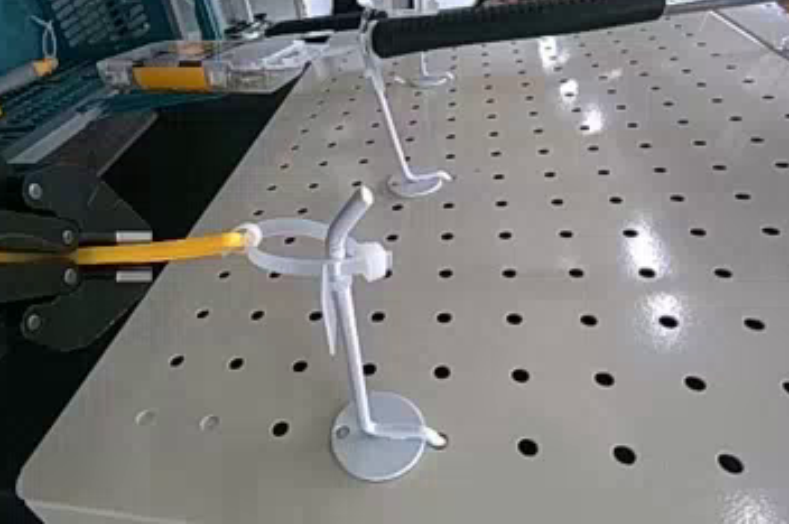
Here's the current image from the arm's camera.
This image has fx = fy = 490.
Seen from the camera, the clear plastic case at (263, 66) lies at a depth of 24.8 cm.
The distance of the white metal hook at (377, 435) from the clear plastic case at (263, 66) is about 18.6 cm.
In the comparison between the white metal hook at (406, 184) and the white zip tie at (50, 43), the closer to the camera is the white metal hook.
